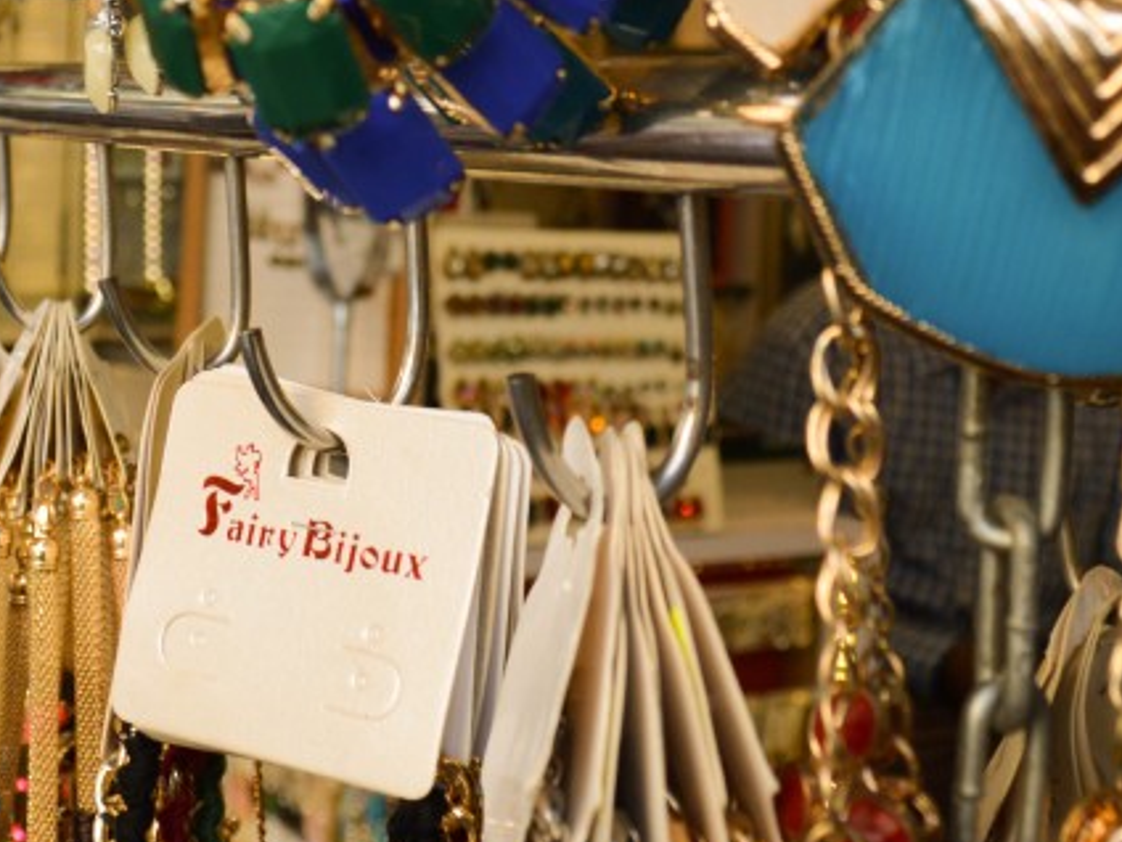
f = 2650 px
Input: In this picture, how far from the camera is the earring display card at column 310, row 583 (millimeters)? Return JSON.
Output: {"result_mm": 397}
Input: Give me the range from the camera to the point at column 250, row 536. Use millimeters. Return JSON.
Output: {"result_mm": 411}
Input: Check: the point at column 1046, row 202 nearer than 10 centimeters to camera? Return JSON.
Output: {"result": false}
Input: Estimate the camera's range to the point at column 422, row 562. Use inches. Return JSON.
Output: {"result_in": 15.2}
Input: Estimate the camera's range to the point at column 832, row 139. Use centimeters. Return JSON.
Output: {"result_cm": 30.7}
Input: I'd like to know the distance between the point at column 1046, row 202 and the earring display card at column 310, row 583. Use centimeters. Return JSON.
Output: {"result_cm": 14.4}
